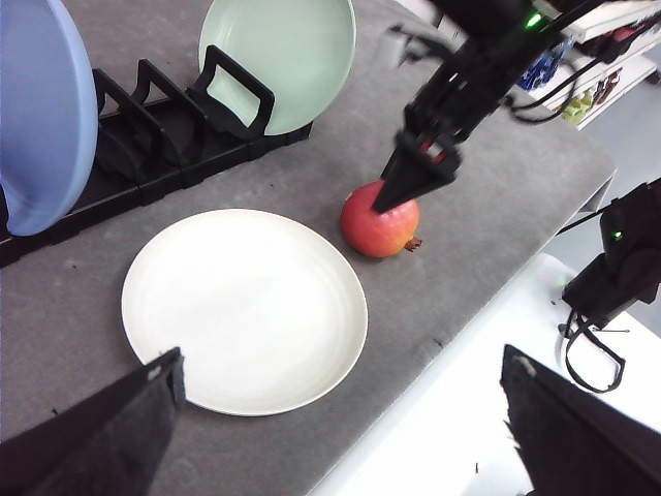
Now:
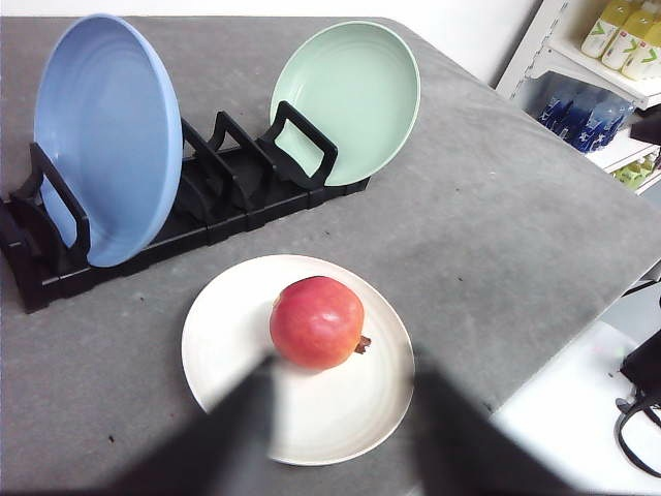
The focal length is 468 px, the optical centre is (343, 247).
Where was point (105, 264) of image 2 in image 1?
[28, 232]
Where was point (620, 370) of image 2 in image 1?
[562, 297]
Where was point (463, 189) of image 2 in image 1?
hidden
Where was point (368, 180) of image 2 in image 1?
[310, 127]
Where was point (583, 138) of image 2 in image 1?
[525, 76]
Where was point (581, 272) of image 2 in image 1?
[525, 207]
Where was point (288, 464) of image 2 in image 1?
[244, 416]
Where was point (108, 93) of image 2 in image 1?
[10, 44]
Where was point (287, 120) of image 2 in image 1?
[218, 66]
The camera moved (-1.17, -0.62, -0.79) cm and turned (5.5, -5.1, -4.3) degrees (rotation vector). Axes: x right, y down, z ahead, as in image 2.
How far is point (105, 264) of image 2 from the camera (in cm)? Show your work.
Match in image 1: (28, 232)
Lens distortion: small
With the camera's turn undone = (28, 232) rotated by (-5.5, 5.1, 4.3) degrees = (86, 256)
Parallax in x = 86 - 105 = -19 px
Pixels from centre = 86 - 343 = -257 px
Depth = (focal length · move right - pixels from centre · move ahead) / parallax = (468 · (-1.17) - (-257) · (-0.79)) / (-19) = (-547.56 - 203.03) / (-19) = -750.59 / (-19) = 39.5 cm
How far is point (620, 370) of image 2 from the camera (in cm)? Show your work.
Match in image 1: (562, 297)
Lens distortion: small
With the camera's turn undone = (562, 297) rotated by (-5.5, 5.1, 4.3) degrees = (613, 366)
Parallax in x = 613 - 620 = -7 px, too small to triangulate
Depth ≈ 53.4 cm
